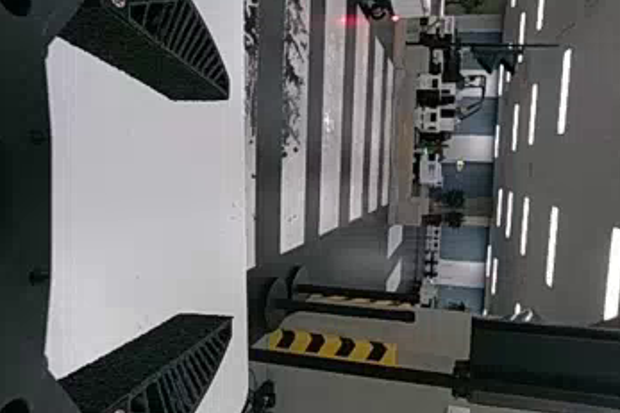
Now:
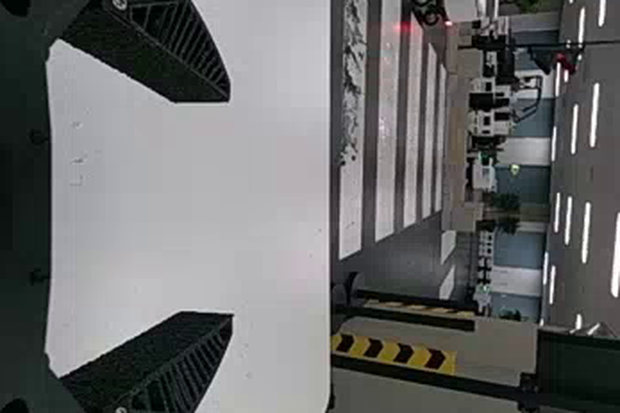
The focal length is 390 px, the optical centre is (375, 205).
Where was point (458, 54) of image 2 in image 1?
[405, 50]
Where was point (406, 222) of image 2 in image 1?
[351, 216]
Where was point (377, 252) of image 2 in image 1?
[322, 246]
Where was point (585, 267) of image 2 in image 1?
[523, 259]
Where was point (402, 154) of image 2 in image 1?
[348, 148]
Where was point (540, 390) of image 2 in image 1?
[473, 376]
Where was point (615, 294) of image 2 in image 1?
[549, 284]
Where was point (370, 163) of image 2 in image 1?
[314, 156]
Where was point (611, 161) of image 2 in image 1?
[547, 159]
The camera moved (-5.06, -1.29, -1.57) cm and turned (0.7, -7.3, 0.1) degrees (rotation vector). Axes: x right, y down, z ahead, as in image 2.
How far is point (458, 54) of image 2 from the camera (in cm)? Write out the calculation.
In image 1: (405, 50)
Lens distortion: small
Corrected for the turn = (405, 50) rotated by (-0.7, 7.3, -0.1) degrees = (455, 53)
Disparity in x = 455 − 458 = -3 px, too small to triangulate
Depth ≈ 628.9 cm
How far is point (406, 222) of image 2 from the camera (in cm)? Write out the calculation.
In image 1: (351, 216)
Lens distortion: small
Corrected for the turn = (351, 216) rotated by (-0.7, 7.3, -0.1) degrees = (401, 221)
Disparity in x = 401 − 406 = -5 px, too small to triangulate
Depth ≈ 426.2 cm
